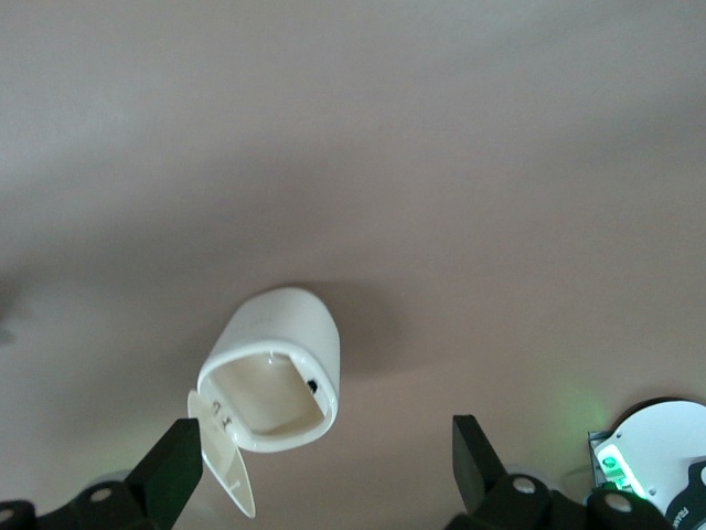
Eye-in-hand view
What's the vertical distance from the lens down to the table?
45.4 cm
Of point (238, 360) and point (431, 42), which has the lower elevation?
point (431, 42)
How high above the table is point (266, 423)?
12.8 cm
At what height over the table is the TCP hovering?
33.8 cm
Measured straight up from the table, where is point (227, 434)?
13.0 cm
